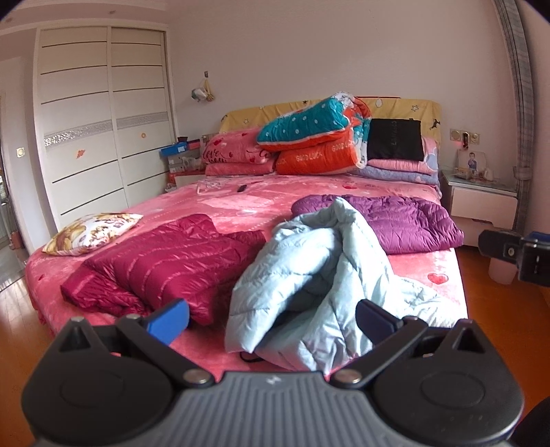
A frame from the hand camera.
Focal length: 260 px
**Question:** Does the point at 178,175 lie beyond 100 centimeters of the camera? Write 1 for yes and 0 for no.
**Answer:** 1

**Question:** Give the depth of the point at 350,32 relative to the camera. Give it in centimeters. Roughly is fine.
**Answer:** 136 centimeters

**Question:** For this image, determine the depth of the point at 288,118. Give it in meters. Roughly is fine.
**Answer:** 1.43 meters

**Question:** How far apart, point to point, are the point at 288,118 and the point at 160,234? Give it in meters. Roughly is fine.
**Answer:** 1.18 meters

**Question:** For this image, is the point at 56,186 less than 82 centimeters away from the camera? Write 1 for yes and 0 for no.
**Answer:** 0

